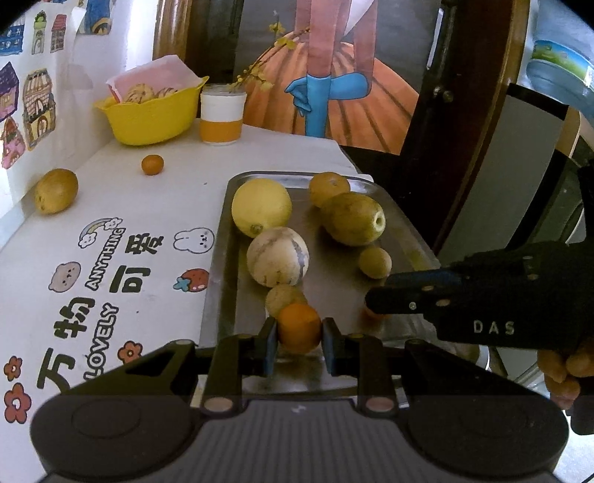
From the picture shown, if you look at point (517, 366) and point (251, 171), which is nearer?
point (251, 171)

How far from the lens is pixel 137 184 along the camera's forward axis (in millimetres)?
308

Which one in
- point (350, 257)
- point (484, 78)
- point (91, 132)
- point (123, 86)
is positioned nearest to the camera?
point (350, 257)

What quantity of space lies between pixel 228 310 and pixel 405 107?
891mm

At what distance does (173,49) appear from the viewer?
0.41 metres

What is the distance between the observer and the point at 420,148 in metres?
0.87

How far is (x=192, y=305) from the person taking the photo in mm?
188

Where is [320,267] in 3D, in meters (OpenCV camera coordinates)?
(0.019, 0.009, 0.241)

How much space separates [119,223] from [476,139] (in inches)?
35.40

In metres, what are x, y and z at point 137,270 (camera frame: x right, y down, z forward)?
(-0.135, 0.011, 0.202)

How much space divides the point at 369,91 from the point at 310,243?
0.71 m

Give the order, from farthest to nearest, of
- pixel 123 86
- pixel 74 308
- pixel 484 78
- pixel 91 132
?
pixel 484 78, pixel 91 132, pixel 123 86, pixel 74 308

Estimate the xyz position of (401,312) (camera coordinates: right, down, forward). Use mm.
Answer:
(61, 32, 153)

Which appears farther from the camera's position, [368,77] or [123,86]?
[368,77]

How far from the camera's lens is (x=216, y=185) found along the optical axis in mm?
330

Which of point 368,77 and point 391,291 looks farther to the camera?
point 368,77

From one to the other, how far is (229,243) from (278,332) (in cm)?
11.4

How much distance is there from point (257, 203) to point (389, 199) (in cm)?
18.8

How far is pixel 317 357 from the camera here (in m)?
0.17

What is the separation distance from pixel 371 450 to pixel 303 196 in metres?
0.31

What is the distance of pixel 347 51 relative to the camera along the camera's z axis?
633 mm

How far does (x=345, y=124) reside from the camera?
0.80 metres

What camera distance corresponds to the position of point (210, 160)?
389mm
